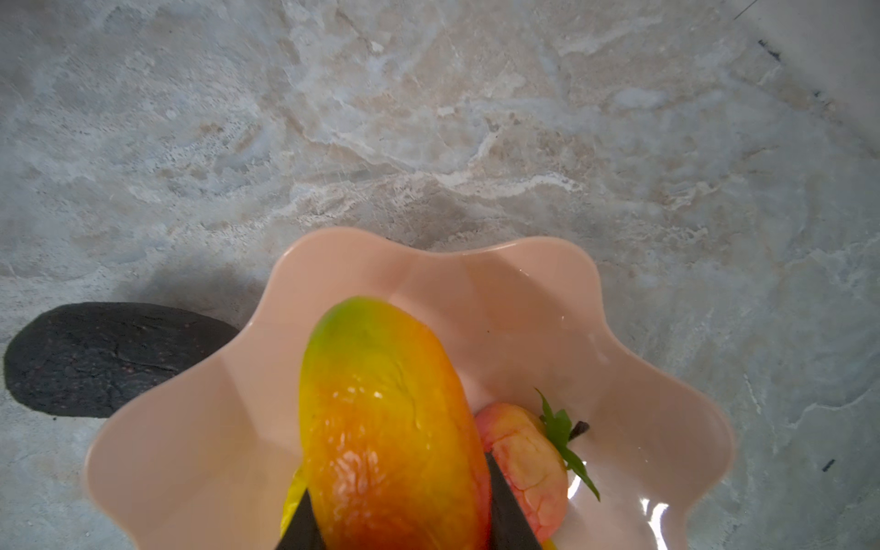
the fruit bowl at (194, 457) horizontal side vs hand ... left
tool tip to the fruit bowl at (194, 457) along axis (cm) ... 2.1
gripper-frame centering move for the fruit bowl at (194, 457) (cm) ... 9.3 to the left, 2.6 down
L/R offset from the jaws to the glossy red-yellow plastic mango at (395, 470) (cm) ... 0.6 to the left
